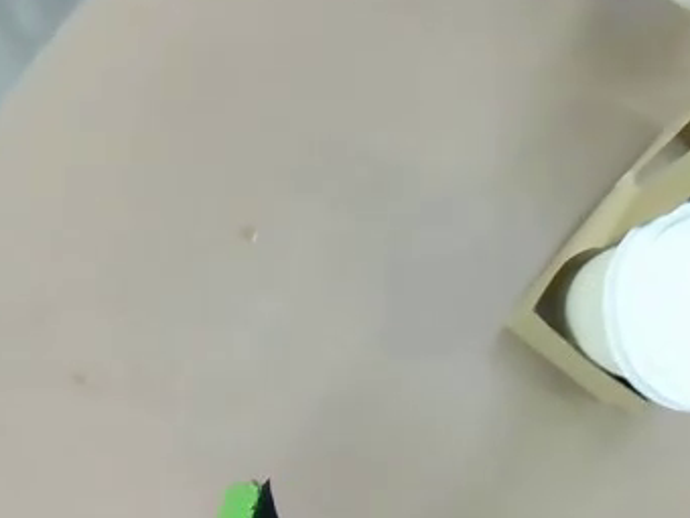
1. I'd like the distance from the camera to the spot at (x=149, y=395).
About 46.1 centimeters.
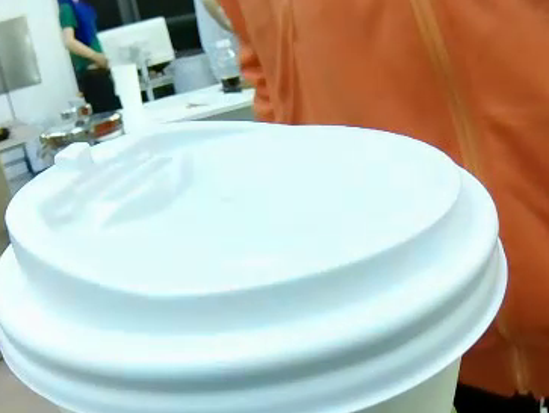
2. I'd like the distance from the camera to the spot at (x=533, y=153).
About 24.0 centimeters.
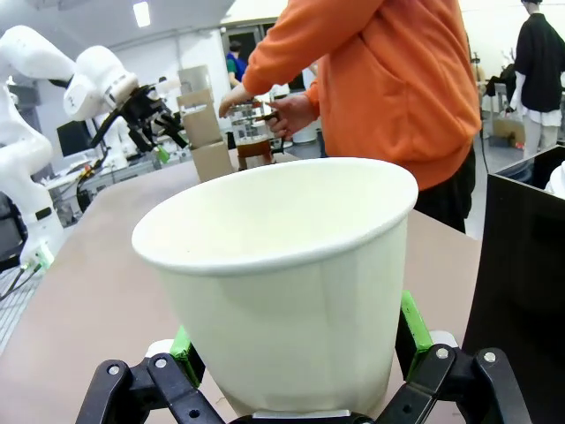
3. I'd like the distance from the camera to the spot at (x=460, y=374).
About 8.1 centimeters.
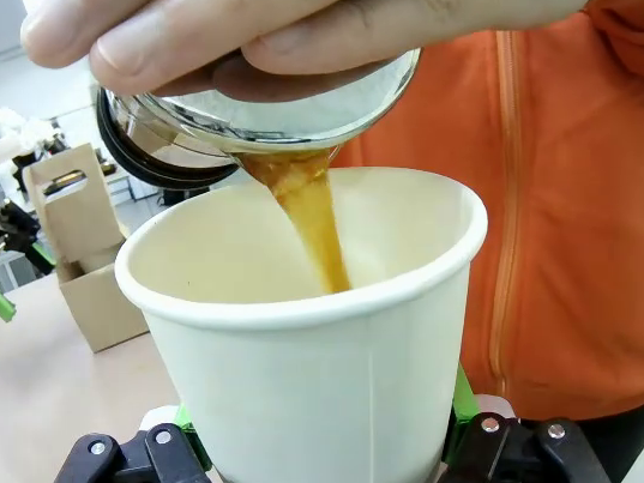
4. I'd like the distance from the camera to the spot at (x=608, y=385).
About 26.2 centimeters.
